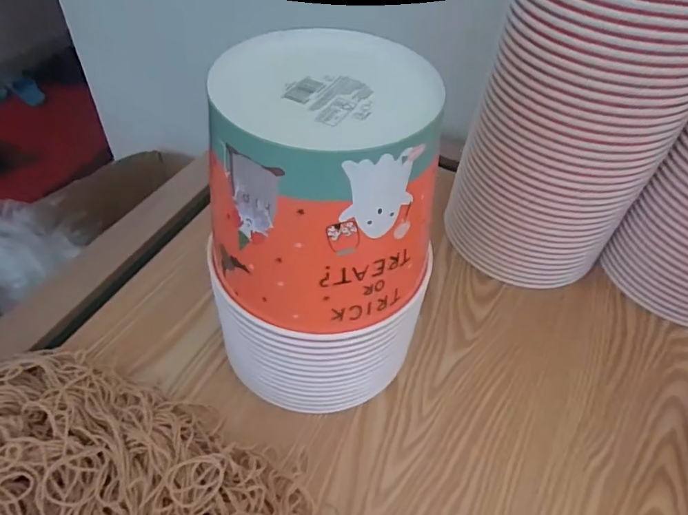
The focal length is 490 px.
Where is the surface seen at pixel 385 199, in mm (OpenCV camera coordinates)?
(22, -30, 257)

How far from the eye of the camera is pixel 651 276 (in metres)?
0.479

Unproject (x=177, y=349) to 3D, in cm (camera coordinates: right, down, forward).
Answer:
(-14.5, 8.0, 43.0)

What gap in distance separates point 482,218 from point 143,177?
2.257 feet

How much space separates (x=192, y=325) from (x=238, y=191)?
22.2 cm

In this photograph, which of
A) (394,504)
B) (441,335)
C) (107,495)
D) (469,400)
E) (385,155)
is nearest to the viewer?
(385,155)

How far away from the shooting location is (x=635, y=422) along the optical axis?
1.326ft

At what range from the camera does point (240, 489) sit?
1.089 feet

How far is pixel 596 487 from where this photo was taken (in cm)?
36.6

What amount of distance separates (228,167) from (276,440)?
0.217m

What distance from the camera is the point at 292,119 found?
0.851 feet

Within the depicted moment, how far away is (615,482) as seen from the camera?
37.0 cm

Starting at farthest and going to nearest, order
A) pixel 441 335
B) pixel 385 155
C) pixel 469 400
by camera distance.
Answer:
1. pixel 441 335
2. pixel 469 400
3. pixel 385 155

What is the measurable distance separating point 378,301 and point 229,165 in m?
0.123

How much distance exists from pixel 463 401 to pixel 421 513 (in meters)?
0.096

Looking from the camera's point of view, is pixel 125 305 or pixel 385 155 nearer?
pixel 385 155

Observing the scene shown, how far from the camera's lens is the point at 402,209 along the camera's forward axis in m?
0.270

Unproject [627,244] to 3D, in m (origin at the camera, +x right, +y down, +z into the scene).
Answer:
(0.277, -0.012, 0.483)

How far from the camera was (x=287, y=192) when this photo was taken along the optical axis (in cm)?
24.5

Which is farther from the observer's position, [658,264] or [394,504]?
[658,264]

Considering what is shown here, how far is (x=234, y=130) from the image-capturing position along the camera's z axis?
0.242 m

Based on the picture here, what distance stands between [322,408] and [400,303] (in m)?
0.127

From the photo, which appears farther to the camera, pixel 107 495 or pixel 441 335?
pixel 441 335
